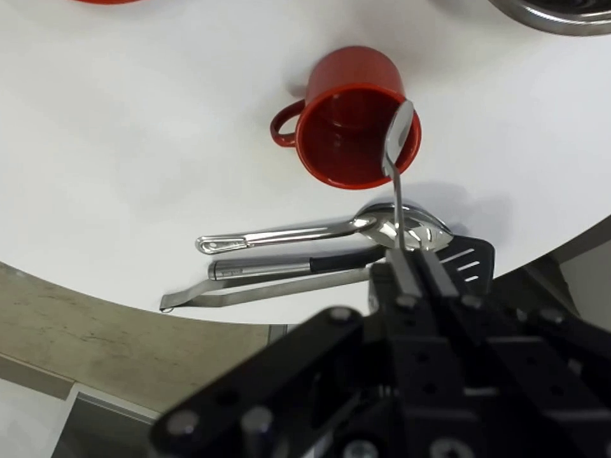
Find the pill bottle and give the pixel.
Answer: I can't answer that: there isn't a pill bottle in the photo.
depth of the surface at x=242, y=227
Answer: From where the picture was taken, the surface at x=242, y=227 is about 51.9 cm away.
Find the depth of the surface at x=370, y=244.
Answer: The distance from the camera to the surface at x=370, y=244 is 52.0 cm.
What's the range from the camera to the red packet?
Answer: The camera can't see the red packet from here.
